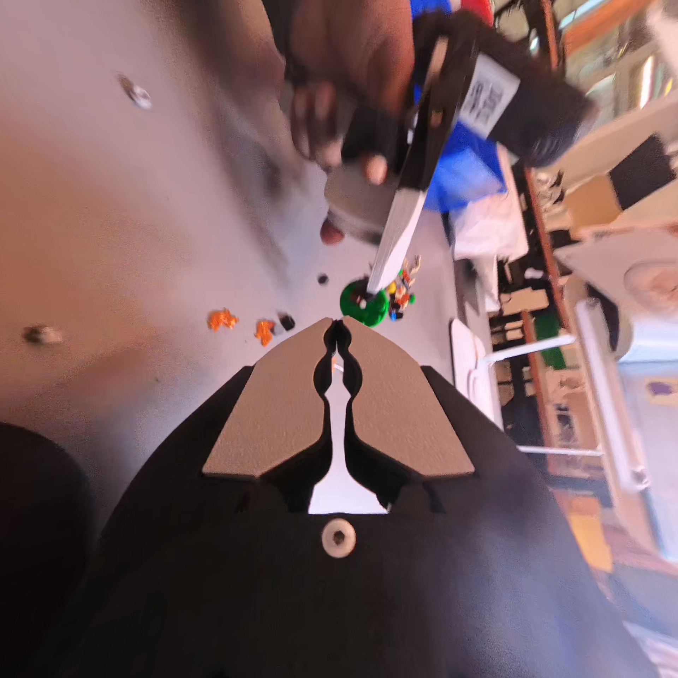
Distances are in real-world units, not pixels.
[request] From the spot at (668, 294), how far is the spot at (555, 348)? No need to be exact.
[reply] Just about 165cm.
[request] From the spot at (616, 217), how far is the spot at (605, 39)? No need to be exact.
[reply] Just about 471cm.
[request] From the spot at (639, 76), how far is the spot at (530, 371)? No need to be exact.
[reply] Just about 527cm.
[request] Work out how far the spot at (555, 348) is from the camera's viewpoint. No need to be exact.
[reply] 165cm or so.
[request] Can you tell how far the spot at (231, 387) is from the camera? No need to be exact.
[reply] Roughly 9cm.
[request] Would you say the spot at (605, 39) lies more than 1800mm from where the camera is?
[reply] yep
